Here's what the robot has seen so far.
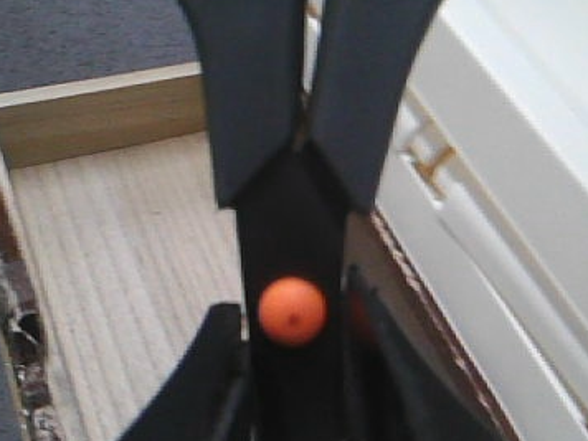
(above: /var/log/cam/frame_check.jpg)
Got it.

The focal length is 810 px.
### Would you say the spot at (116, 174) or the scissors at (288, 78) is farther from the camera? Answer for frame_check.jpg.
the spot at (116, 174)

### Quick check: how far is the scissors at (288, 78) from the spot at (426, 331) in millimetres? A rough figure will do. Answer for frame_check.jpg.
268 mm

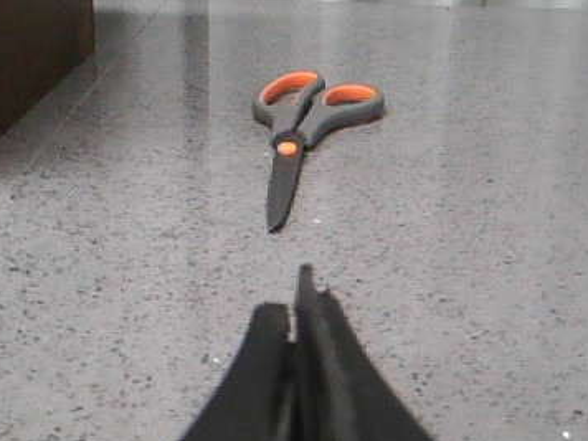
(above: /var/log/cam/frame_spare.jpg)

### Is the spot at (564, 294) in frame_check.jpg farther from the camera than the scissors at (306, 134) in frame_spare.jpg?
no

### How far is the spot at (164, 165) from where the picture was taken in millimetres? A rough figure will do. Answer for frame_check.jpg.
439 mm

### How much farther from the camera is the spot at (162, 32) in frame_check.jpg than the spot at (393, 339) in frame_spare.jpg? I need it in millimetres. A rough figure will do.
289 mm

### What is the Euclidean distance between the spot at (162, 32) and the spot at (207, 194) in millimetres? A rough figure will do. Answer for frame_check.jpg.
202 mm

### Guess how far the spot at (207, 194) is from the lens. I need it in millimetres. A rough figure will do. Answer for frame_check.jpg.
432 mm

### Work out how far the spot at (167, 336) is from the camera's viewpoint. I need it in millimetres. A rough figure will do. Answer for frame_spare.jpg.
290 mm

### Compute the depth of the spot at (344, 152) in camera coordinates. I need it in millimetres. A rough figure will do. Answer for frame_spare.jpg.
444 mm

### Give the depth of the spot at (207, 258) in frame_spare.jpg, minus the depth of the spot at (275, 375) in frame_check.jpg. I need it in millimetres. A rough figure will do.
229 mm

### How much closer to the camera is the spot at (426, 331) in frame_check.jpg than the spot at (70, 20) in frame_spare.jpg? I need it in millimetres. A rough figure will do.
185 mm

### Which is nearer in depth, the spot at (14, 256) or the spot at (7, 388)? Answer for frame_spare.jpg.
the spot at (7, 388)

